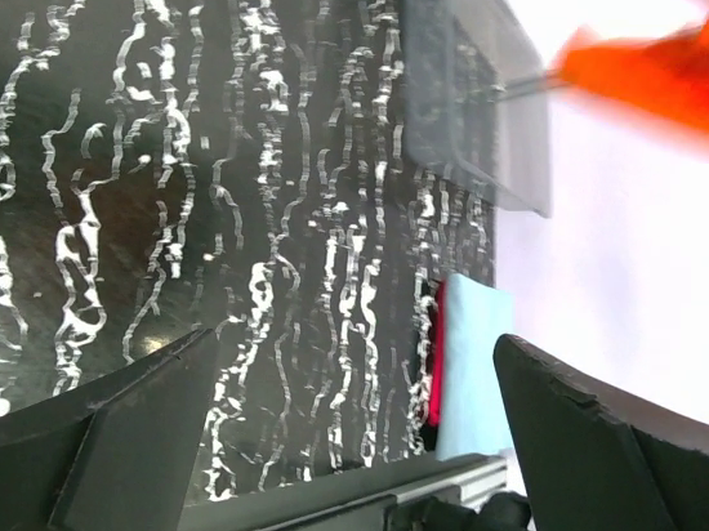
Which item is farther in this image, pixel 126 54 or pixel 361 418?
pixel 361 418

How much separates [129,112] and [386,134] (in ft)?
1.157

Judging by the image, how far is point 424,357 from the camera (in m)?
0.696

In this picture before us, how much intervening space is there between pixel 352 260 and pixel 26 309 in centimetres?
33.6

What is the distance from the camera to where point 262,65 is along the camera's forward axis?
1.572 ft

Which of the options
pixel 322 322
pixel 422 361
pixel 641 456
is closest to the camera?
pixel 641 456

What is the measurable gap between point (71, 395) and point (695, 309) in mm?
902

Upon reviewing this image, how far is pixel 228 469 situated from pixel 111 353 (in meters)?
0.146

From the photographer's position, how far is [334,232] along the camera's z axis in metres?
0.553

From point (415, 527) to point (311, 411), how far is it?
25.4 cm

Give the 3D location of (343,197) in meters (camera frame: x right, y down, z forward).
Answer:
(-0.012, -0.076, 0.569)

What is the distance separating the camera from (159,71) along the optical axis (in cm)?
38.9

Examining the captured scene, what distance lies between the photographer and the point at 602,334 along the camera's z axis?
844 millimetres

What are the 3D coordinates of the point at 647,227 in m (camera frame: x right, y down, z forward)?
(0.495, -0.064, 0.835)

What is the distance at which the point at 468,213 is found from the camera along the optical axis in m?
0.842

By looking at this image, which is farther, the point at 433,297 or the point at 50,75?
the point at 433,297

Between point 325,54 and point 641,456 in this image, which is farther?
point 325,54

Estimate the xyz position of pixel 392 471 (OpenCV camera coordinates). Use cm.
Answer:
(4.7, 25.6, 61.9)

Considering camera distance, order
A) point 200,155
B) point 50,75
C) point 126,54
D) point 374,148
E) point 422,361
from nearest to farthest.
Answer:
point 50,75
point 126,54
point 200,155
point 374,148
point 422,361

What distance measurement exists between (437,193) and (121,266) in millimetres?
504

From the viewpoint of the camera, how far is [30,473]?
0.211ft

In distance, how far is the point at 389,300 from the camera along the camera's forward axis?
0.634 m

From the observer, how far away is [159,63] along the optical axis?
0.390m
